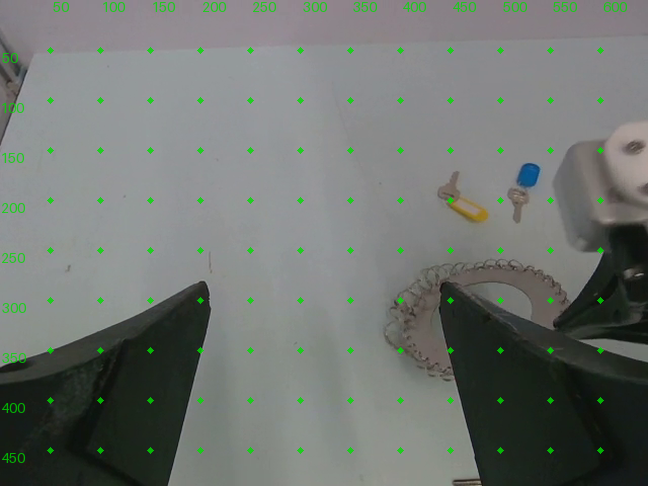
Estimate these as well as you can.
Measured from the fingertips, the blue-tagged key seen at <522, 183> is 445 mm away.
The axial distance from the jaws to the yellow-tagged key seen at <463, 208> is 254 mm.
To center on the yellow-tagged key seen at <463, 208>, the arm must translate right.
